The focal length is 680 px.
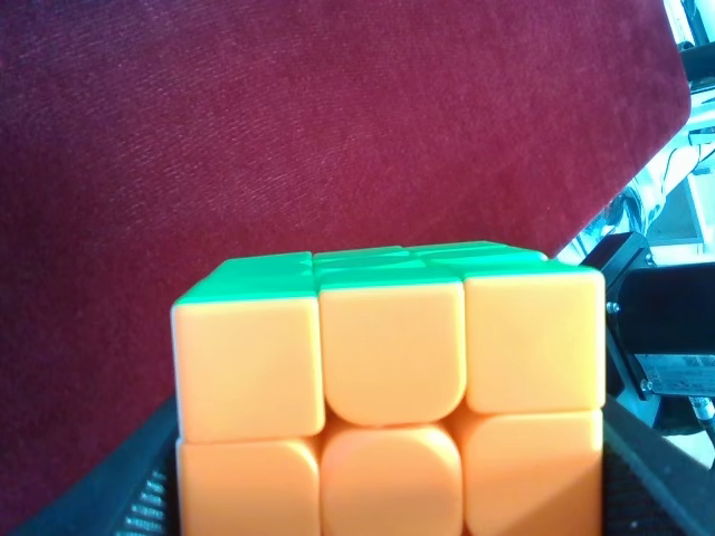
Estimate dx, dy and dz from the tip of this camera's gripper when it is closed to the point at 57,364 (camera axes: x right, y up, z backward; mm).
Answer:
(-141, -15, -192)

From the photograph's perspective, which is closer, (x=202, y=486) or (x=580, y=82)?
(x=202, y=486)

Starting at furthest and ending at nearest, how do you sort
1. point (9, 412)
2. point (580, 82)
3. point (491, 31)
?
point (580, 82), point (491, 31), point (9, 412)

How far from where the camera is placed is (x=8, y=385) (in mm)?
299

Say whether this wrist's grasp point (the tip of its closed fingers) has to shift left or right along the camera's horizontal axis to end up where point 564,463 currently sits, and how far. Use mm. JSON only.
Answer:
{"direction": "right", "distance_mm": 22}

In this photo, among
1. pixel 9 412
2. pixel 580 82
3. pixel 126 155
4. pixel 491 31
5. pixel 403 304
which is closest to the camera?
pixel 403 304

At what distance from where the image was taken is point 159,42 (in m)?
0.35

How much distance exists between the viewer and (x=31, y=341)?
305 millimetres

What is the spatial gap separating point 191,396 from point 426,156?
0.41 meters

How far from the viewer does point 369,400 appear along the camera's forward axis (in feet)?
0.27

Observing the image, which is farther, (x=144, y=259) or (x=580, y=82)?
(x=580, y=82)

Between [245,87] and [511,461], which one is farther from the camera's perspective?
[245,87]

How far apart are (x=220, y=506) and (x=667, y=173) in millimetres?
1268

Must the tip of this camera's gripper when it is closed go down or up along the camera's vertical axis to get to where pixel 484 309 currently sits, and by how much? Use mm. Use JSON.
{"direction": "up", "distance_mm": 23}

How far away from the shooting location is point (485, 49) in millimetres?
522

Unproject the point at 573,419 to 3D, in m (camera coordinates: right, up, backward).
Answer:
(0.026, -0.019, -0.086)

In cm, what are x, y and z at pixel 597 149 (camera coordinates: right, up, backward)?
(21.3, 10.9, -62.0)

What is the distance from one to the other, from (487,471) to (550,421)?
0.033 ft

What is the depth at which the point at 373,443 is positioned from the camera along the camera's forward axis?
0.08 metres

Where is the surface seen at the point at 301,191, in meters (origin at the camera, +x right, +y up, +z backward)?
(-0.036, 0.046, -0.405)

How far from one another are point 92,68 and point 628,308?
1.308 ft

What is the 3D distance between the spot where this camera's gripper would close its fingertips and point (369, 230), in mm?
325

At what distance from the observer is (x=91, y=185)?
32.5 centimetres

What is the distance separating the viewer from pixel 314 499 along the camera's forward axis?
0.08 m

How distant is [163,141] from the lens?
35.0cm

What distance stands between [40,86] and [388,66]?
22.4cm
